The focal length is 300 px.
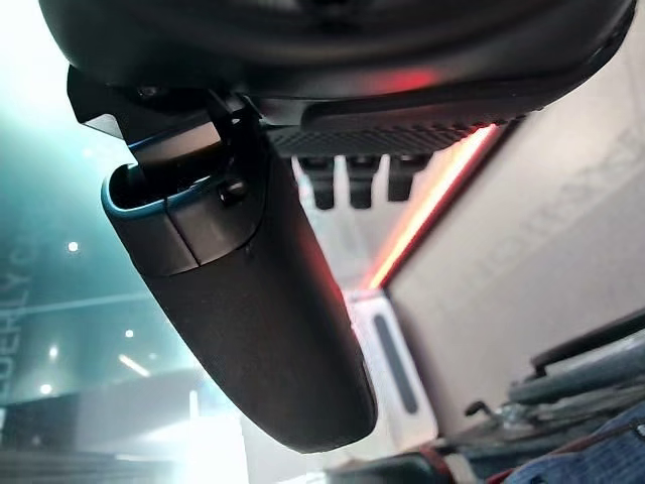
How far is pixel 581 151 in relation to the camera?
643mm

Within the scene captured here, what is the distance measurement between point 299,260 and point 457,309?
1082 millimetres

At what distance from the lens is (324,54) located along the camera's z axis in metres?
0.05

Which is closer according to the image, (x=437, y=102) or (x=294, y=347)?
(x=437, y=102)

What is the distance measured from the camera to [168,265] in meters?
0.07

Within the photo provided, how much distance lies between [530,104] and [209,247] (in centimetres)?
7.0

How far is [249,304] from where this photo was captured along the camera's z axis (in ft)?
0.24

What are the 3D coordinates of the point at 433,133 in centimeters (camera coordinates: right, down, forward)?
(2.5, -2.7, 6.8)

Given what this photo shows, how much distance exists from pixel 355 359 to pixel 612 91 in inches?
31.82

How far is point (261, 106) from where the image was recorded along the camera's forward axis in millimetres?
60

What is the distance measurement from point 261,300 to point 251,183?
0.090ft

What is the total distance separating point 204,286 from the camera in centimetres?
6.9

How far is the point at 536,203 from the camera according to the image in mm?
746

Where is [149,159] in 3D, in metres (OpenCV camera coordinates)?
(-0.034, -0.018, 0.061)

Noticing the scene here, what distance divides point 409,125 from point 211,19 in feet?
0.13

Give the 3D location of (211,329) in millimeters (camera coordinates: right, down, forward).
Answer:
(-27, 19, 74)

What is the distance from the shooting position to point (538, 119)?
71.0 centimetres

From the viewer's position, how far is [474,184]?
0.90m

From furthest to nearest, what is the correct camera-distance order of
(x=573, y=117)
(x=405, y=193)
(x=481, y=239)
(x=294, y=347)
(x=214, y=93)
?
(x=481, y=239), (x=573, y=117), (x=405, y=193), (x=294, y=347), (x=214, y=93)

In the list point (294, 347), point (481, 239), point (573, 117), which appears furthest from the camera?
point (481, 239)

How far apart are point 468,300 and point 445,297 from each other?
98 millimetres

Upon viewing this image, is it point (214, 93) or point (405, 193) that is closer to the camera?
point (214, 93)

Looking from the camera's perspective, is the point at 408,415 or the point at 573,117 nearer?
the point at 573,117
